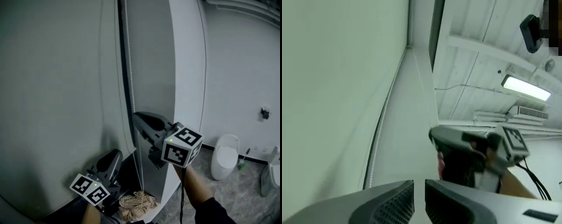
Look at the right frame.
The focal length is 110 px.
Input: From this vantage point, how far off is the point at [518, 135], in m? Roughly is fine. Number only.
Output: 0.18
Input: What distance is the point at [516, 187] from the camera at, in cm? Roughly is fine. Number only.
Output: 14
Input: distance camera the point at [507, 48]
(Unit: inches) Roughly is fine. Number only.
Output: 50
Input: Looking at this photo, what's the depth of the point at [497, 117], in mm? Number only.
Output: 2117
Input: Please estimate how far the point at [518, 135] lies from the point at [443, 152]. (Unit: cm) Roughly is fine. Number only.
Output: 16
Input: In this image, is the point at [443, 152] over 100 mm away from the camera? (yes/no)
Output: yes
